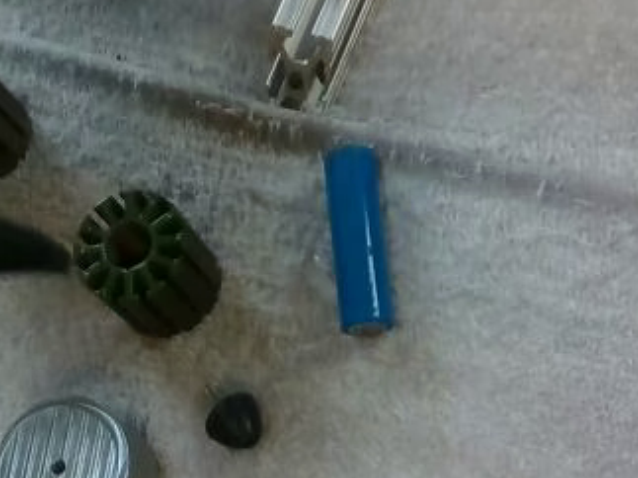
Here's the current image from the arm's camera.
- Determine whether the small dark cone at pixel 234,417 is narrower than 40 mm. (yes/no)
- yes
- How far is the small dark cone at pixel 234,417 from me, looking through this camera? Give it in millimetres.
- 398 mm
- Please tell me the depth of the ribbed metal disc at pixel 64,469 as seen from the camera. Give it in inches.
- 15.5 in
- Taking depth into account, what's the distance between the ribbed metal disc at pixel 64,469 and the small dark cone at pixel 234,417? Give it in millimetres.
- 58 mm
